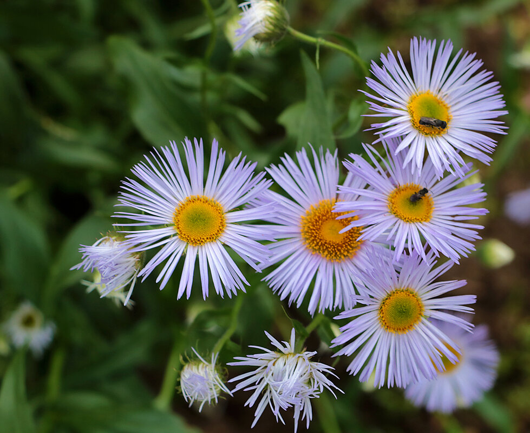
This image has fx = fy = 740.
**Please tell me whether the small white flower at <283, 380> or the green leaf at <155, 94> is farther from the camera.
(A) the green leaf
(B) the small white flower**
A

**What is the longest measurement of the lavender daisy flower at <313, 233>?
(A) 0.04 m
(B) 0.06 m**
A

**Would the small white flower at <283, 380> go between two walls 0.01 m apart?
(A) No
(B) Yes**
A

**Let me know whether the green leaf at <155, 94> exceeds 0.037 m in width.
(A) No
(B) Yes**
A

